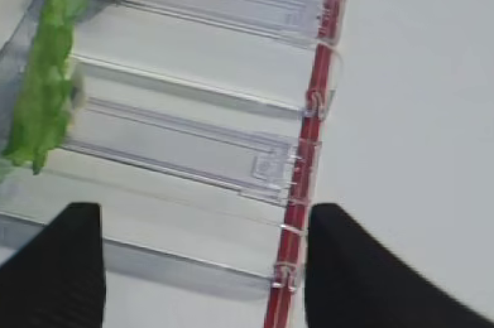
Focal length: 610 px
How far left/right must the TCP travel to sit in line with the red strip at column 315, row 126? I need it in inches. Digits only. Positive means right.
+2.5
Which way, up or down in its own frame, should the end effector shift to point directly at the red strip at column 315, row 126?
down
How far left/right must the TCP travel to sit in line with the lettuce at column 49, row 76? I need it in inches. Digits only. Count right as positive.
-2.5
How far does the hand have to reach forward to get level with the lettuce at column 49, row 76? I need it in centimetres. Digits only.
12.9
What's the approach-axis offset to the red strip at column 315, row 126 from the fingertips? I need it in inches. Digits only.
8.6
